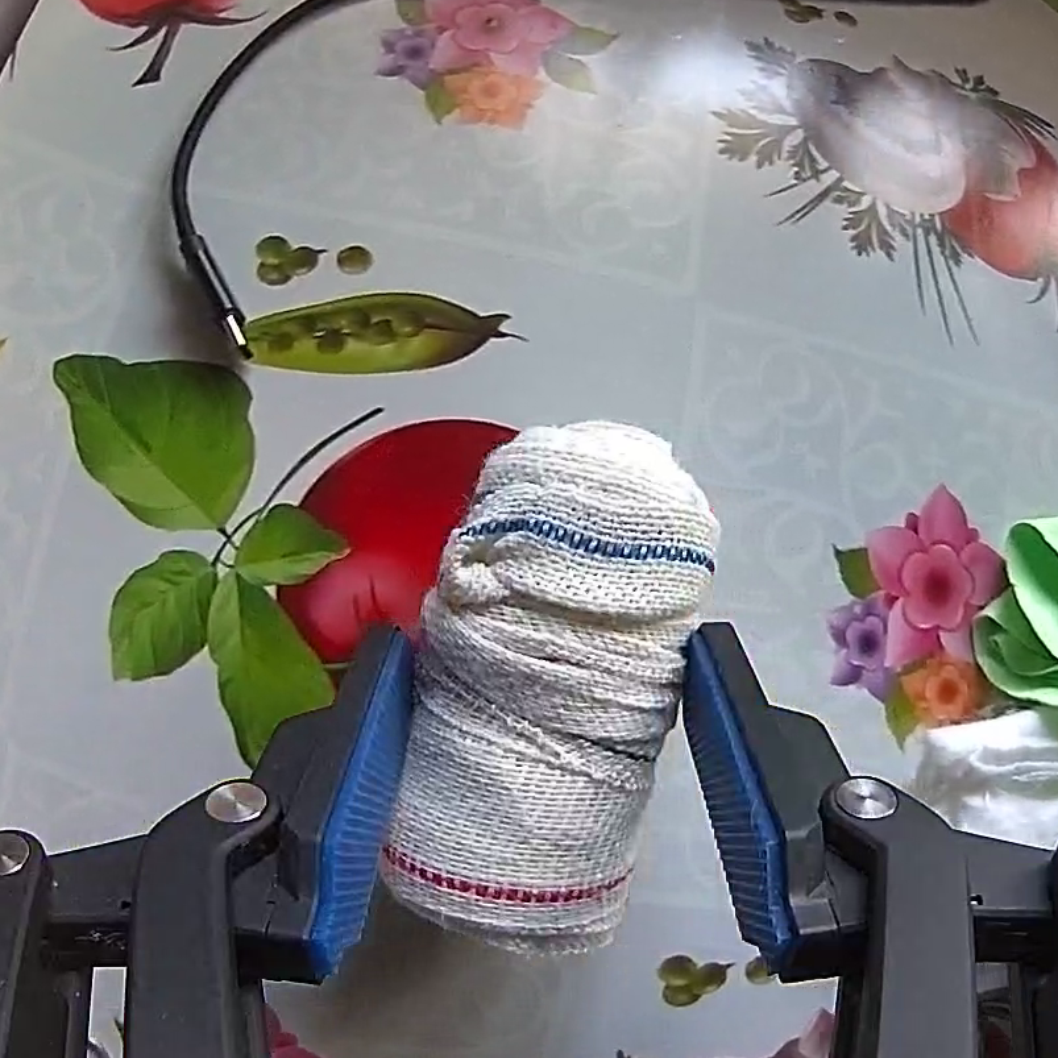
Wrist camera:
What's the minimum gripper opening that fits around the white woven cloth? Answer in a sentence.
It measures about 1.5 in.
